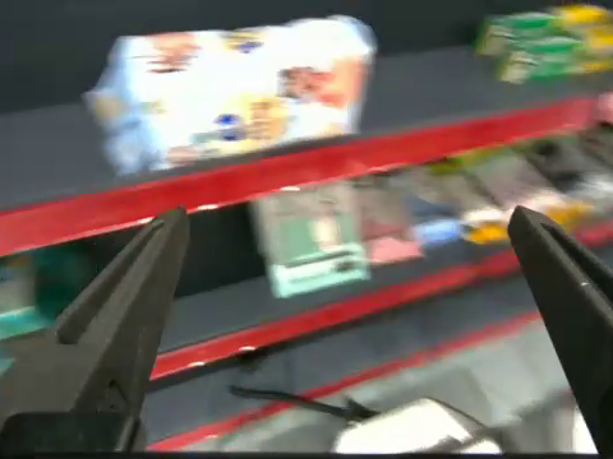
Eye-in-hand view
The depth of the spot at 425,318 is 45 in.
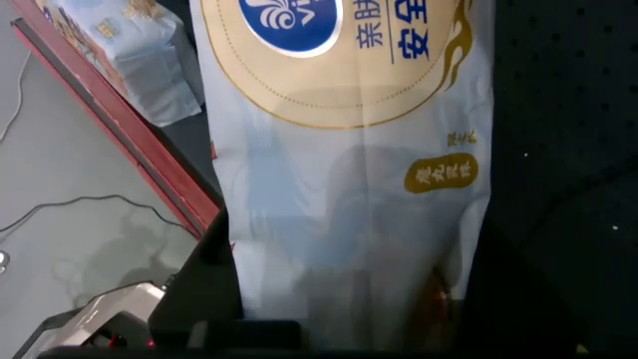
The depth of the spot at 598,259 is 14 in.
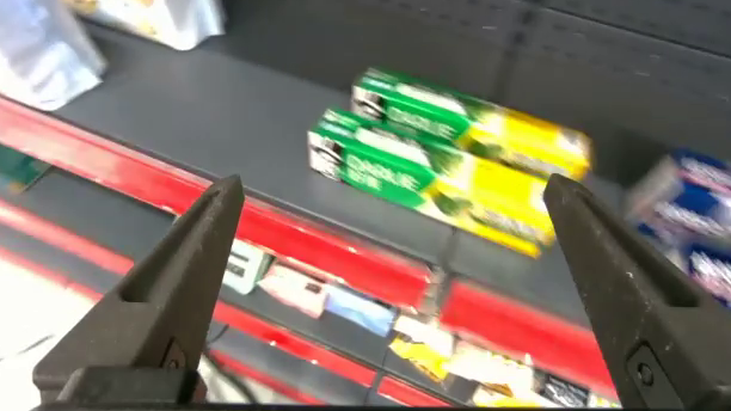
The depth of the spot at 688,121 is 15 in.
